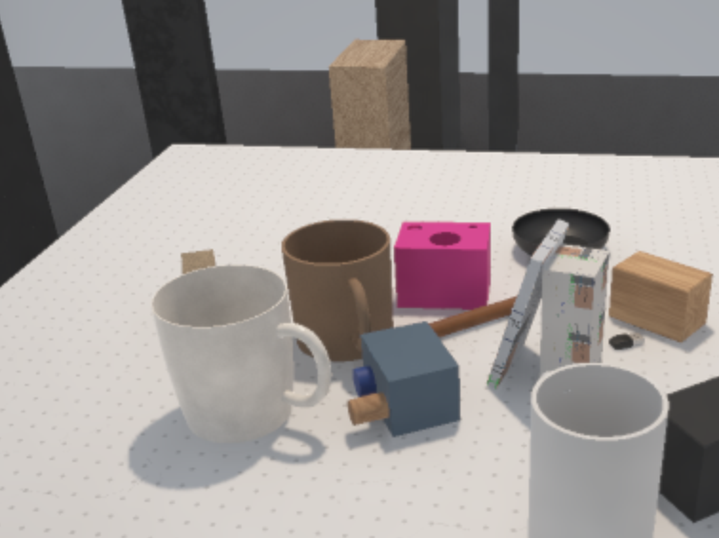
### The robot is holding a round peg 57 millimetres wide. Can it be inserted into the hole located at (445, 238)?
no

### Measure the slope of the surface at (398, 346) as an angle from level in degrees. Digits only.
0

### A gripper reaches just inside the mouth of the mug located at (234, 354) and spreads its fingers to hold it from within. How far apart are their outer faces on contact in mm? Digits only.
97

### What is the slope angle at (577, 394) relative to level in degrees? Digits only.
90

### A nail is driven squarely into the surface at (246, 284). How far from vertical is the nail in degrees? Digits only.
89

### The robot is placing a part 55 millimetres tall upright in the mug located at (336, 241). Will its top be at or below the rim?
yes

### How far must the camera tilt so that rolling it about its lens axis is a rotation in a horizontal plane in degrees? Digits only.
64

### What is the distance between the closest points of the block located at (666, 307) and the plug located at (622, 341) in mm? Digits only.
16

